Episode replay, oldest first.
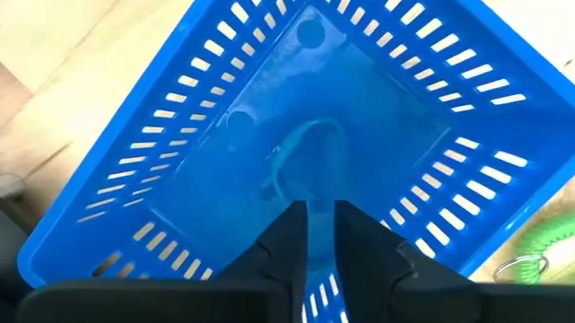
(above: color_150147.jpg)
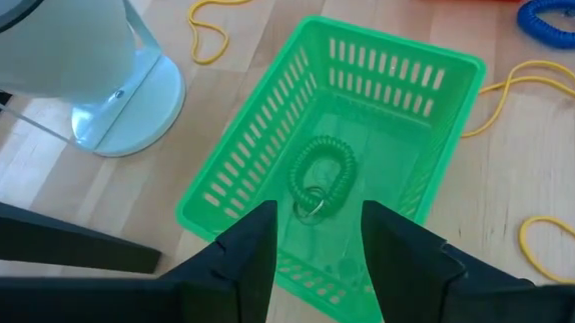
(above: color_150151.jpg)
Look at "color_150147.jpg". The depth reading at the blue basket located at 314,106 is 14.4 cm.
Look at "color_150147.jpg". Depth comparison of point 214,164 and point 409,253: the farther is point 214,164.
